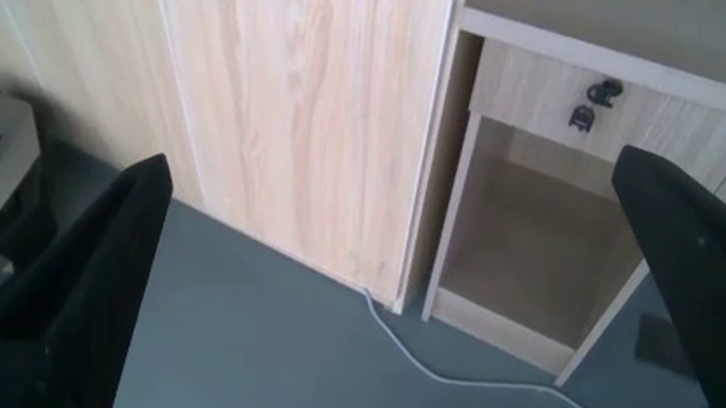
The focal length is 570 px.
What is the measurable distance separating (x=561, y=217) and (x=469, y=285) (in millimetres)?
245

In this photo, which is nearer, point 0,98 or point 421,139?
point 421,139

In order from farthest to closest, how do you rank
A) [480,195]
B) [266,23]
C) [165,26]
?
[480,195], [165,26], [266,23]

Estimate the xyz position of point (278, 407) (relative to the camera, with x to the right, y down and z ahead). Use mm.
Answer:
(-144, 346, 974)

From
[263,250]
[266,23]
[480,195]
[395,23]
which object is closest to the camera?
[395,23]

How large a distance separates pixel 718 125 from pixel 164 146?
84.0cm

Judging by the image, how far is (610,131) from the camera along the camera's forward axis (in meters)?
0.632

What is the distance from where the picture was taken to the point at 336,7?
2.170 feet

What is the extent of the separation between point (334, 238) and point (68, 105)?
1.974 ft

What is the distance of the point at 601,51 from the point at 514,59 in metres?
0.089

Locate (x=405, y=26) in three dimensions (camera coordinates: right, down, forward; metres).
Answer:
(0.047, -0.197, 0.640)

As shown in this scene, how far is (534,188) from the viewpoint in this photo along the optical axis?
3.761ft

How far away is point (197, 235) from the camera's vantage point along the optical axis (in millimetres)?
1162

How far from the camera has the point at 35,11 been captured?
940 mm

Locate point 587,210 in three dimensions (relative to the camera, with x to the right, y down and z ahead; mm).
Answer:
(430, 14, 1122)

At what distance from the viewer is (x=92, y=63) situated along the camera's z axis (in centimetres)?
96.4

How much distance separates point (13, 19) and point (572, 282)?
1.100 m

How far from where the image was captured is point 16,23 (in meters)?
0.994

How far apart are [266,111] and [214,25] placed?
5.59 inches

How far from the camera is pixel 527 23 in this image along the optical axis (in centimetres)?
58.1

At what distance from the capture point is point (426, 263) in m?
1.019

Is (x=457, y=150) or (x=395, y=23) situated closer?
(x=395, y=23)

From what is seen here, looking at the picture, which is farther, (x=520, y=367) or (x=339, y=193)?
(x=520, y=367)
